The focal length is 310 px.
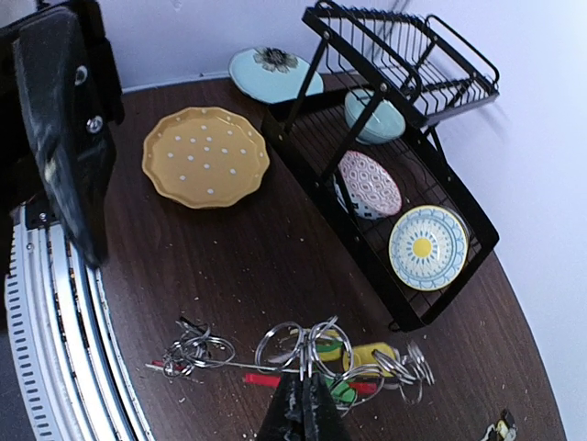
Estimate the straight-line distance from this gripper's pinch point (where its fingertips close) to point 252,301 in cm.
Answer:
31.1

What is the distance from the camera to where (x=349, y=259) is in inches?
18.28

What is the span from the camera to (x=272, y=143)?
1.623 ft

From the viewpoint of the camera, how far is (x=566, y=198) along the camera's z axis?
1.396 feet

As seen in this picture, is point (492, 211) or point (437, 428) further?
point (492, 211)

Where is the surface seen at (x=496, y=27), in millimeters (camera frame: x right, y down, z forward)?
(393, -376, 448)

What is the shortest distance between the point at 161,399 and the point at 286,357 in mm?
166

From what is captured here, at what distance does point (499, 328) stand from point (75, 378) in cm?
70.0

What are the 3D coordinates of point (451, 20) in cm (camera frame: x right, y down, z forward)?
(33.6, -42.9, 52.8)

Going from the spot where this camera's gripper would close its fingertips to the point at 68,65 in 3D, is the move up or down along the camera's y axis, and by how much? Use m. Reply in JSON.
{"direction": "up", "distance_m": 0.097}

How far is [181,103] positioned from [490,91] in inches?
20.60

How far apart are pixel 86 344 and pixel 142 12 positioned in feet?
1.755

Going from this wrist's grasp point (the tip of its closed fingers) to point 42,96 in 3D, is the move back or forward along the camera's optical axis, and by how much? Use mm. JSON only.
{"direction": "back", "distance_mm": 35}

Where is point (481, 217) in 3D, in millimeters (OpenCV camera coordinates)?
(350, -1, 521)

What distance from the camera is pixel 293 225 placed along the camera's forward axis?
1.518 feet

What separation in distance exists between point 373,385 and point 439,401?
0.131 metres

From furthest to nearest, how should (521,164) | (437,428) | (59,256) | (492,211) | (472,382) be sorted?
(492,211)
(521,164)
(472,382)
(437,428)
(59,256)

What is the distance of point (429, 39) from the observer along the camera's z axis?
1.487 feet

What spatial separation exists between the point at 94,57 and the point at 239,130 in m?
0.408

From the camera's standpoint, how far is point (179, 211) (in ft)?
1.371

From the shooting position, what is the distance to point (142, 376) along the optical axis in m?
0.306

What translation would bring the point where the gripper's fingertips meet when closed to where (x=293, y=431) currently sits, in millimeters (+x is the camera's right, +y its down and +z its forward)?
(-3, -4, -29)

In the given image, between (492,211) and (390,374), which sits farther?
(492,211)

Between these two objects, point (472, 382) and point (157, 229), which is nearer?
point (157, 229)

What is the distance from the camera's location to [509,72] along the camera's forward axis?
0.462 meters

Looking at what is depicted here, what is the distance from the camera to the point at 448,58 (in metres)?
0.571

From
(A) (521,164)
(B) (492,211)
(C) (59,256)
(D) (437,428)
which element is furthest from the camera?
(B) (492,211)
